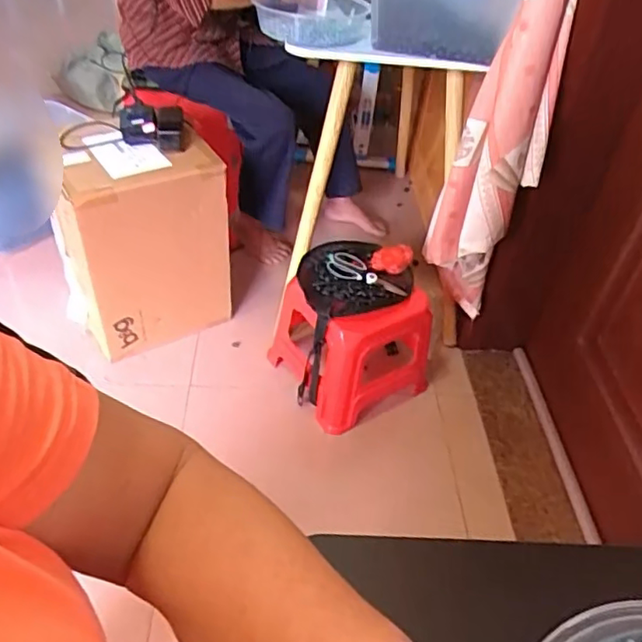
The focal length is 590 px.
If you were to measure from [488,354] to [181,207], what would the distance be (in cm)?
91.1

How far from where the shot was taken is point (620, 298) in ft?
3.798

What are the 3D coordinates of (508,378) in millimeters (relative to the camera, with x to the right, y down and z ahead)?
(500, 154, 1569)

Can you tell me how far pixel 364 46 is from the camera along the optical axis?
4.243 feet

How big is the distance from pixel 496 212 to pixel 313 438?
0.665m

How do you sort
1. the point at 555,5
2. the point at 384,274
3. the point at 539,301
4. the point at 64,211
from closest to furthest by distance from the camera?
the point at 555,5
the point at 64,211
the point at 384,274
the point at 539,301

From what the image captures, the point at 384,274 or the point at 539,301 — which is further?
the point at 539,301

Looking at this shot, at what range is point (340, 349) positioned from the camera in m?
1.294

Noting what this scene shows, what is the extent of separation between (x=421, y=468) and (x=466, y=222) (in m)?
0.558

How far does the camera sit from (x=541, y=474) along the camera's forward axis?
134.8cm

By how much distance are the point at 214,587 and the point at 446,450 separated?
1152mm

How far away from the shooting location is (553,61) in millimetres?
1037

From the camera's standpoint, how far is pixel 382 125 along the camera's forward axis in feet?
8.308

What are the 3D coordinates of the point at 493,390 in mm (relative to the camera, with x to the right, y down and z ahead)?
(453, 182, 1545)

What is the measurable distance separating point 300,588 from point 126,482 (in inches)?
4.28

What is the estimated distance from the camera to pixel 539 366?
5.364 feet

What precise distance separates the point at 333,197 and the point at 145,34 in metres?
0.779

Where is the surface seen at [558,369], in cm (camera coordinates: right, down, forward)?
(65.0, 13.3, 161.3)

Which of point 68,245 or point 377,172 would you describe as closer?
point 68,245

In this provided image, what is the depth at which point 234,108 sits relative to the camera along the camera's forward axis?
147.5cm

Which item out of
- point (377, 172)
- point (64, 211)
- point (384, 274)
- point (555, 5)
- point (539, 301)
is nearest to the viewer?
point (555, 5)

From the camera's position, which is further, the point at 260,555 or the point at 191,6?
the point at 191,6

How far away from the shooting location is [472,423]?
1.412m
